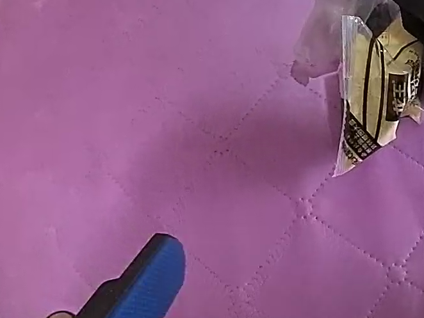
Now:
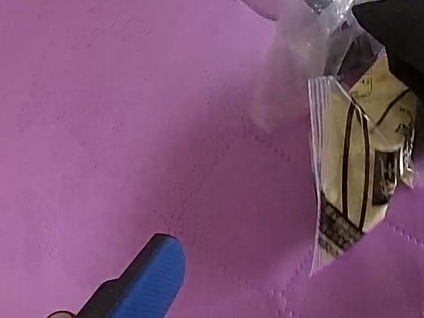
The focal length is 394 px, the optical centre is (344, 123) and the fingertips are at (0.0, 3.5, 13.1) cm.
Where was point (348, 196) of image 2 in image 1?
[367, 111]
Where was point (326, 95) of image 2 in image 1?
[353, 32]
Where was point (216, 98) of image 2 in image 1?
[264, 49]
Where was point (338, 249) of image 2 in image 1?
[357, 157]
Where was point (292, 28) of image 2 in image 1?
out of view
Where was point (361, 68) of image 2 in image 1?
[381, 28]
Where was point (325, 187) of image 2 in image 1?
[350, 102]
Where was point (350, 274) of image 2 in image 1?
[366, 188]
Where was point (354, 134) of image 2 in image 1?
[373, 62]
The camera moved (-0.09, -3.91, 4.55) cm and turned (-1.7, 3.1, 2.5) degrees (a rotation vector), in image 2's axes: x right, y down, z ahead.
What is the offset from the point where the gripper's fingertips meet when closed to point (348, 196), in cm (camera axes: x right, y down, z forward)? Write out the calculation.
In image 1: (367, 111)
Lens distortion: small
With the camera's turn undone = (367, 111) rotated by (1.7, -3.1, -2.5) degrees = (345, 99)
Parallax in y = 99 - 196 = -97 px
Pixels from centre = 99 - 123 = -24 px
Depth = (focal length * move down - pixels from centre * move ahead) / parallax = (394 * (-3.91) - (-24) * 4.55) / (-97) = (-1540.54 - (-109.2)) / (-97) = -1431.34 / (-97) = 14.8 cm
Right of the camera = (x - centre x) * depth / focal length = (348 - 344) * 14.8 / 394 = 0.2 cm
Down from the camera = (y - centre y) * depth / focal length = (196 - 123) * 14.8 / 394 = 2.7 cm
Offset = (right, down, depth) - fingertips = (0.2, 2.7, 14.8) - (0.0, 3.5, 13.1) = (0.2, -0.8, 1.7) cm
If I closed now, would that point be between the fingertips? no
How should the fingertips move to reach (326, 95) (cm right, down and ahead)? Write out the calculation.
In image 1: (353, 32)
Lens distortion: small
With the camera's turn undone = (353, 32) rotated by (1.7, -3.1, -2.5) degrees = (327, 20)
Parallax in y = 20 - 95 = -75 px
Pixels from centre = 20 - 123 = -103 px
Depth = (focal length * move down - pixels from centre * move ahead) / parallax = (394 * (-3.91) - (-103) * 4.55) / (-75) = (-1540.54 - (-468.65)) / (-75) = -1071.89 / (-75) = 14.3 cm
Right of the camera = (x - centre x) * depth / focal length = (326 - 344) * 14.3 / 394 = -0.7 cm
Down from the camera = (y - centre y) * depth / focal length = (95 - 123) * 14.3 / 394 = -1.0 cm
Offset = (right, down, depth) - fingertips = (-0.7, -1.0, 14.3) - (0.0, 3.5, 13.1) = (-0.7, -4.5, 1.2) cm
If I closed now, would that point be between the fingertips? no
